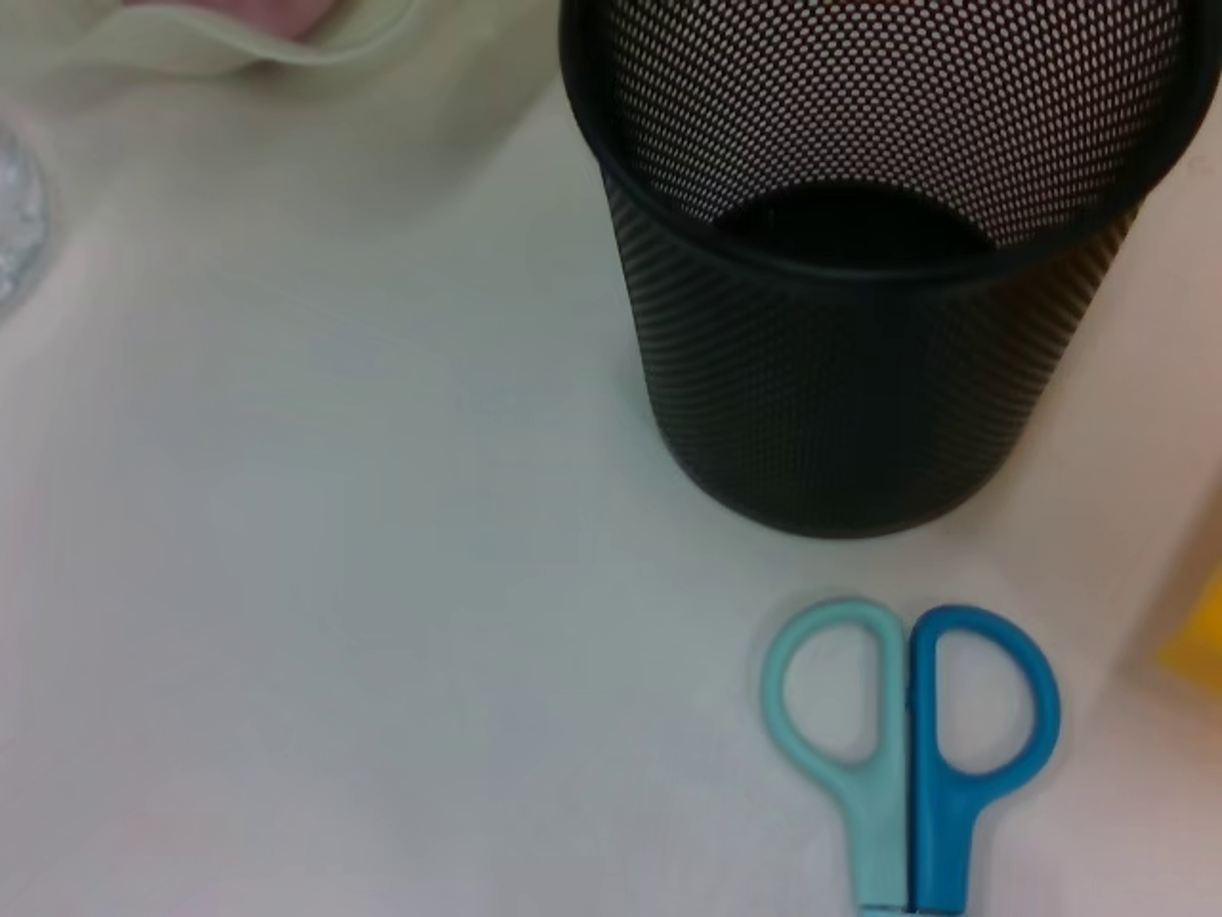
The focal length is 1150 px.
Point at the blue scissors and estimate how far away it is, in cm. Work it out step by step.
Pixel: (909, 820)
Endpoints: (787, 758), (1049, 758)
Size in pixels = 1049 - 787 = 262 px
True size ≈ 4.6 cm
Depth = focal length · true size / size in pixels = 1150 · 4.6 / 262 = 20.2 cm
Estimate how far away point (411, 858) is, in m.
0.212
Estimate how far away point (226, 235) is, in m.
0.270
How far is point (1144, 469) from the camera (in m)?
0.227
